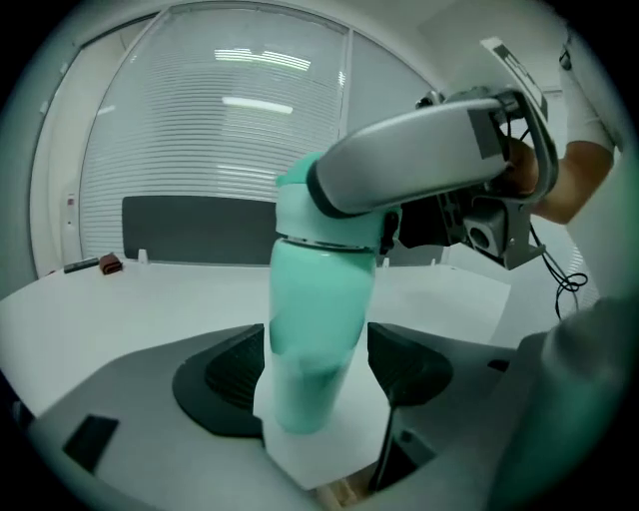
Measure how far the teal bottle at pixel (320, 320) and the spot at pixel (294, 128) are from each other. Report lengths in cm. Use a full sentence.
The spot at pixel (294, 128) lies at a distance from the teal bottle at pixel (320, 320) of about 72.5cm.

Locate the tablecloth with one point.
No tablecloth in view, so I can't say.

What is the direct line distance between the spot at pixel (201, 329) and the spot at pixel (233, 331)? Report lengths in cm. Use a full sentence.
The spot at pixel (201, 329) and the spot at pixel (233, 331) sit about 24.4cm from each other.

